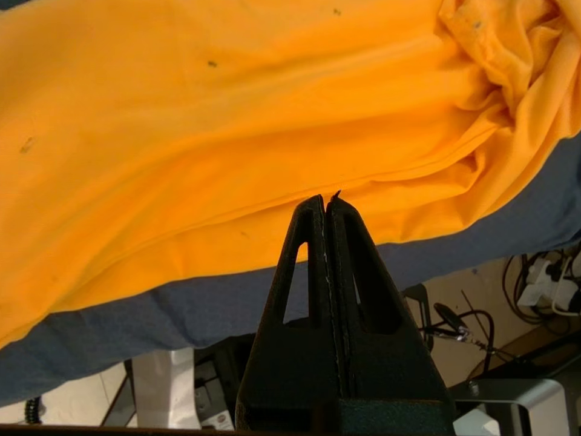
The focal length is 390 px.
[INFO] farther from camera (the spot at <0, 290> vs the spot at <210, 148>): spot at <210, 148>
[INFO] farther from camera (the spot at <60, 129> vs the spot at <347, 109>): spot at <347, 109>
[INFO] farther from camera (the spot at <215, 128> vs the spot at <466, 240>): spot at <466, 240>
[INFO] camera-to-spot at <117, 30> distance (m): 0.160
